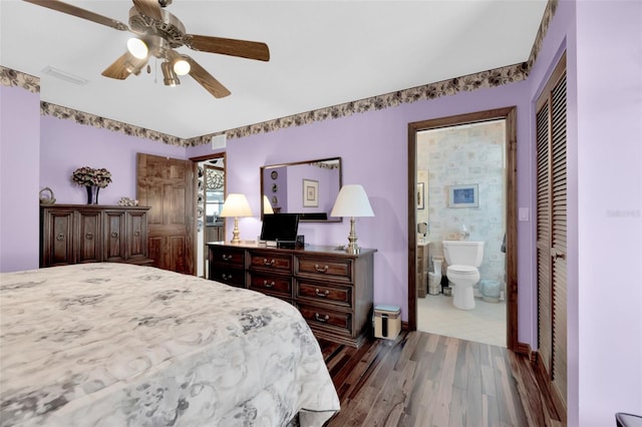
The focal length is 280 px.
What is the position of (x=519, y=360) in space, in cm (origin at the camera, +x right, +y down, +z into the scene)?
(156, 116, 224)

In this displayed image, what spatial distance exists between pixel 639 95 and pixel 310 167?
2.61 m

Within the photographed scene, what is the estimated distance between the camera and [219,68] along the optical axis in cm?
236

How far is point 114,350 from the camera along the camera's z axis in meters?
0.81

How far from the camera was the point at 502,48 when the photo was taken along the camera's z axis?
83.4 inches

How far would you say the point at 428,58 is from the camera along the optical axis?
224 centimetres

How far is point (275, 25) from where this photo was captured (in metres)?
1.84

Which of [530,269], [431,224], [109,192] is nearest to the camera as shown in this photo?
[530,269]

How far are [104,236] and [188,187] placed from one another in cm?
146

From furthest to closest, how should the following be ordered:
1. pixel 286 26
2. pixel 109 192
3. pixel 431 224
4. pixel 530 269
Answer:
1. pixel 431 224
2. pixel 109 192
3. pixel 530 269
4. pixel 286 26

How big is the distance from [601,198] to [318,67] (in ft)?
6.68

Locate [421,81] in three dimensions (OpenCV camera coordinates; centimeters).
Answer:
(94, -123, 264)

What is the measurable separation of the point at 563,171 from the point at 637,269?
595 mm

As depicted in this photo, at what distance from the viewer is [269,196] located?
12.1ft

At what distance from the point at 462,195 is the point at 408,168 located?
6.39ft

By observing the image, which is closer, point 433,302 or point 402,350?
point 402,350

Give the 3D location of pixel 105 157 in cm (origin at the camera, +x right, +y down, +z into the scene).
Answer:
(-275, -71, 363)

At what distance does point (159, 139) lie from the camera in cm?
424

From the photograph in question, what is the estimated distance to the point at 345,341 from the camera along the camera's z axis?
8.33 feet

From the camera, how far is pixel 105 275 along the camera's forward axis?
1.74 metres

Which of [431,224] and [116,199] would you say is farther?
[431,224]

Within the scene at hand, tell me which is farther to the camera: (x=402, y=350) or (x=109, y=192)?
(x=109, y=192)

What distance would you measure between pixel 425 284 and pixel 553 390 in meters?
2.38
